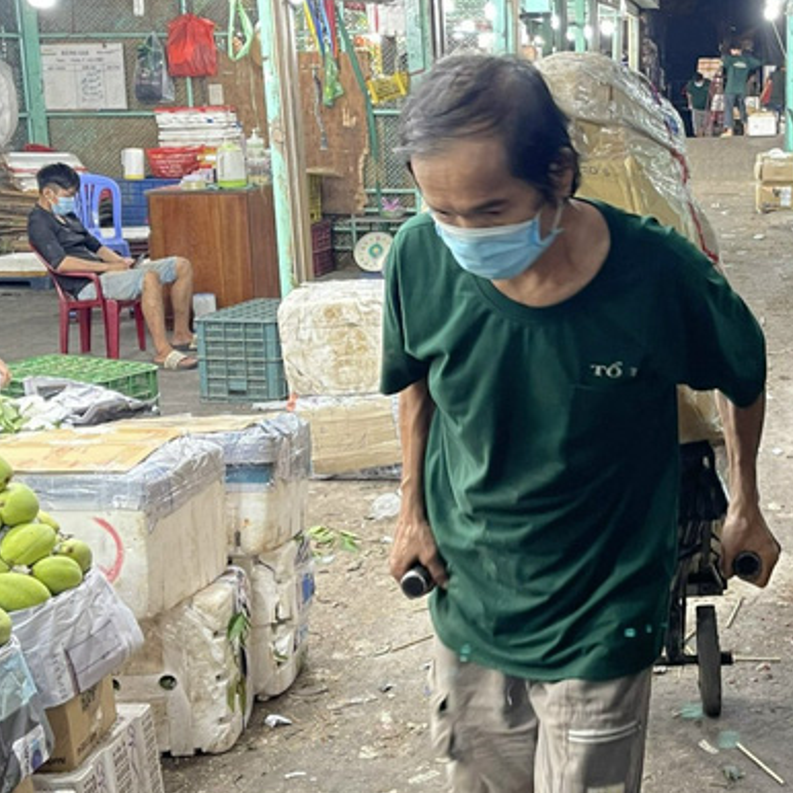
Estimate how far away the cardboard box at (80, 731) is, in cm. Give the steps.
Endpoints: (112, 679), (47, 772)
Real size: about 26.7 cm
Apparent size = sqrt((112 - 47)^2 + (772 - 679)^2) = 113 px
Focal length: about 1460 px
Depth = focal length * real size / apparent size = 1460 * 26.7 / 113 = 345.0 cm
